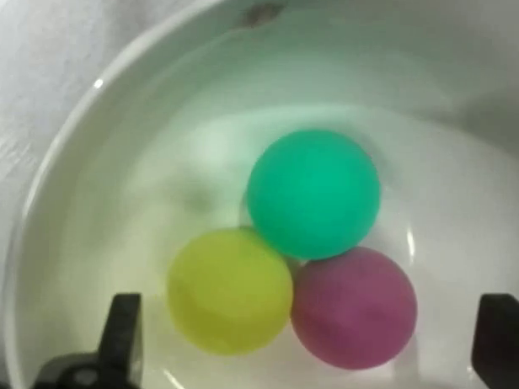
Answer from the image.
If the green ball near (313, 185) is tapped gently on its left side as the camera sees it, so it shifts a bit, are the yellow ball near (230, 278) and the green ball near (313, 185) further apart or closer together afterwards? further apart
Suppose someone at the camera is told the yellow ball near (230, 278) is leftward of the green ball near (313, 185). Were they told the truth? yes
